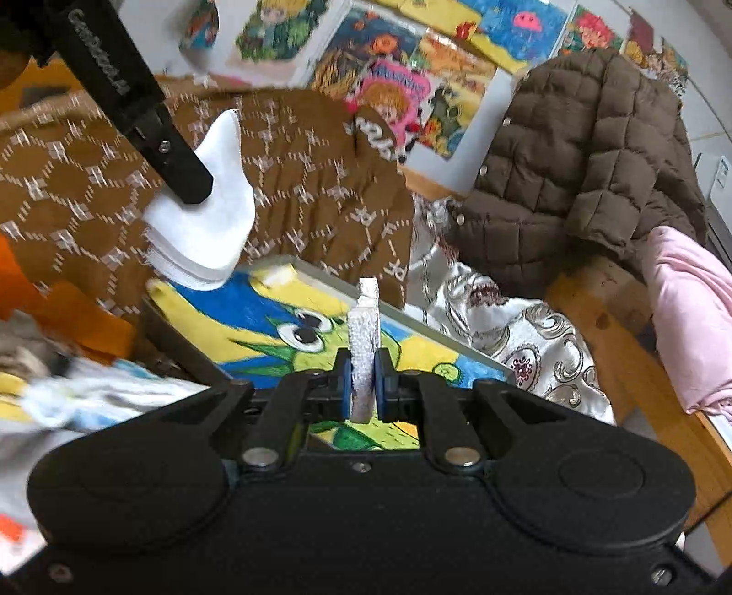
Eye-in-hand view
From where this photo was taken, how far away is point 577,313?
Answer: 475 mm
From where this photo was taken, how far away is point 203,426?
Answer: 62 mm
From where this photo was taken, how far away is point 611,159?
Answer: 447 mm
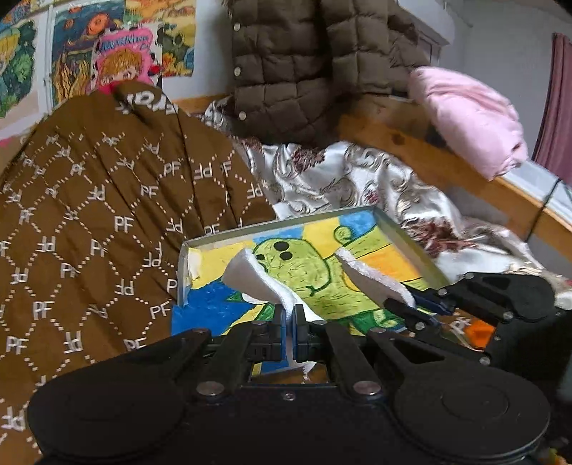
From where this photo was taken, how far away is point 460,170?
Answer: 401 mm
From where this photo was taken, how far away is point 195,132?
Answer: 434 mm
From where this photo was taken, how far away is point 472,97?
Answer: 363 mm
